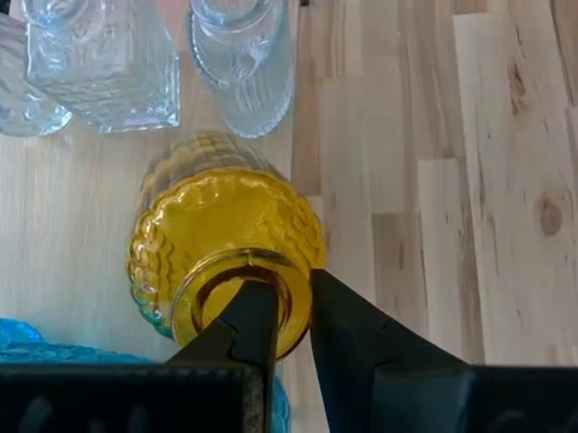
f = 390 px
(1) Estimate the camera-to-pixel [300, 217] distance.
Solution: Roughly 0.113 m.
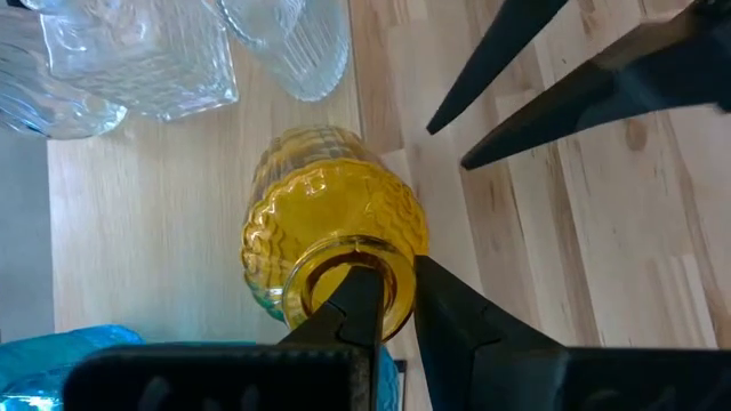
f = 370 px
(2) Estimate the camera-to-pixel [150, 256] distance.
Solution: Roughly 0.213 m.
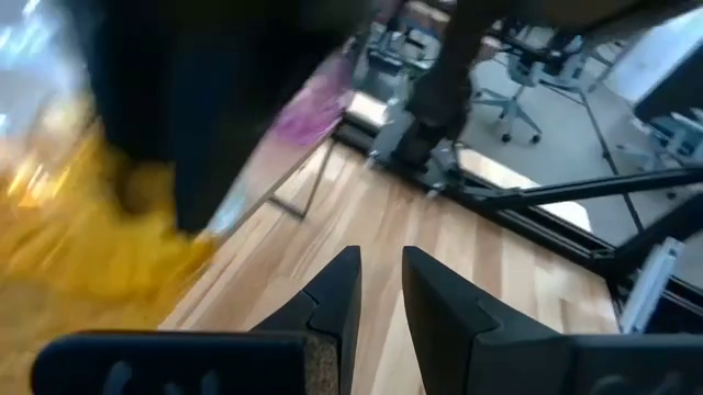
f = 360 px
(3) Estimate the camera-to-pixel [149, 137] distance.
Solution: Roughly 0.092 m.
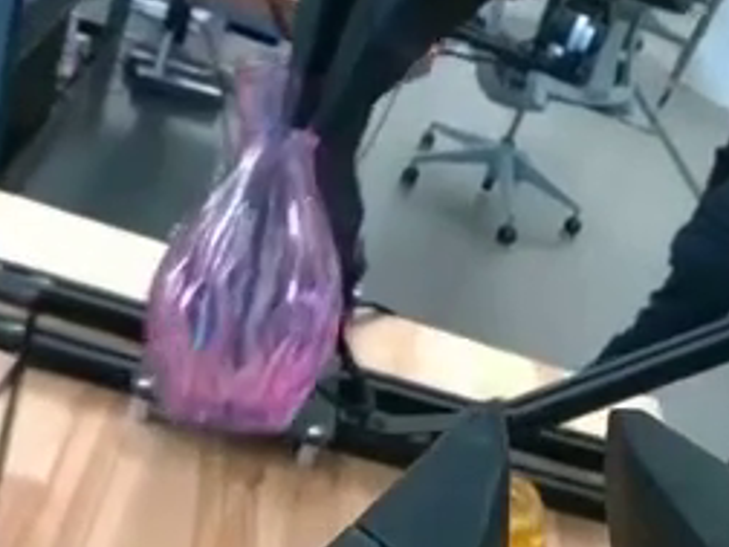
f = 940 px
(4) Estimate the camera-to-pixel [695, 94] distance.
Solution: Roughly 5.385 m.
